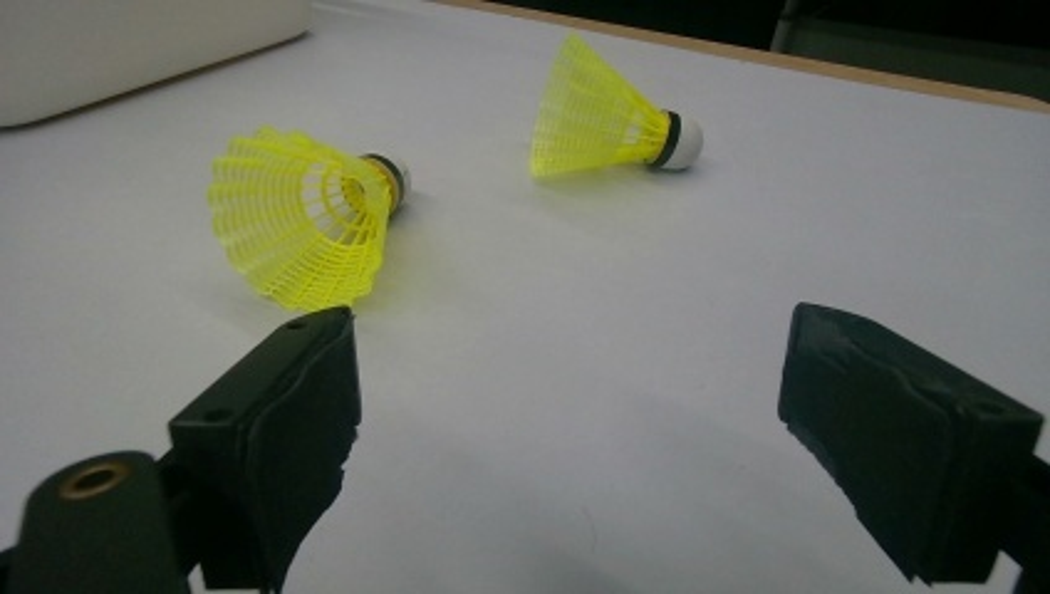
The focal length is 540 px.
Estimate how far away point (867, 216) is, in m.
0.24
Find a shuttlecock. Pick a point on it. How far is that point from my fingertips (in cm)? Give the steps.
Where the fingertips would meet: at (566, 328), depth ~ 11.2 cm
Shuttlecock: at (323, 263), depth ~ 20.7 cm
Forward = object depth - fingertip depth = 20.7 - 11.2 = 9.5 cm
Right of the fingertips ~ -8.6 cm
Down from the fingertips ~ -1.9 cm
Distance = sqrt(forward**2 + right**2 + down**2) = sqrt(9.5**2 + (-8.6)**2 + (-1.9)**2) = 13.0 cm
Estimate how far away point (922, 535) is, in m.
0.07
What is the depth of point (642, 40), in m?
0.45
